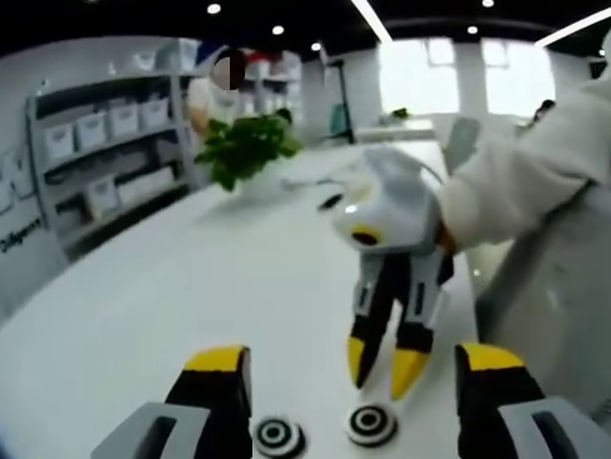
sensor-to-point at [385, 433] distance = 15.9 cm.
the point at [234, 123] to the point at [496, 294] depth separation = 54.1 cm.
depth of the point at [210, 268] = 51.2 cm.
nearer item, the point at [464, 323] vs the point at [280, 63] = The point at [464, 323].
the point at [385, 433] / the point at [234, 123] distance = 86.8 cm.
